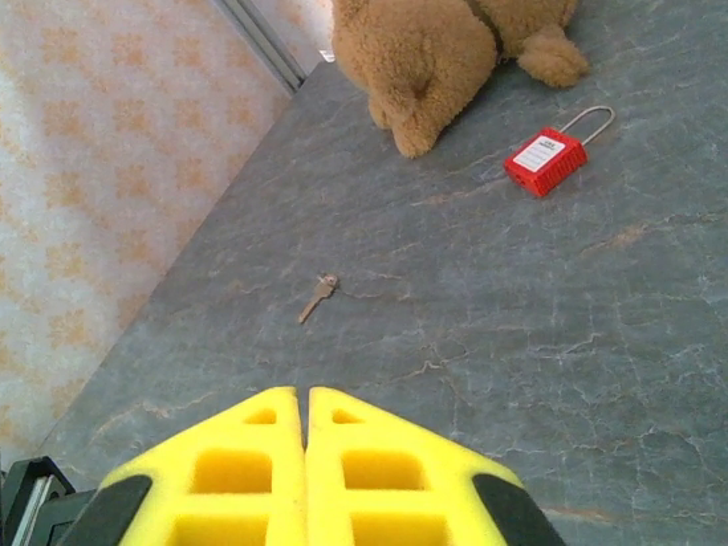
Q1. Compared to 7 cm, is the lock at (552, 154) wider?
A) No
B) Yes
A1. A

Q2. The lock at (552, 154) length?
A) 18.3 cm
B) 9.7 cm
C) 5.1 cm
A2. B

Q3. How far away from the viewer does the brown teddy bear at (419, 48) sit?
A) 78.6 cm
B) 46.0 cm
A3. B

Q4. Compare the depth of the small key at (328, 281) and the lock at (552, 154). Which is farther?
A) the lock
B) the small key
A4. B

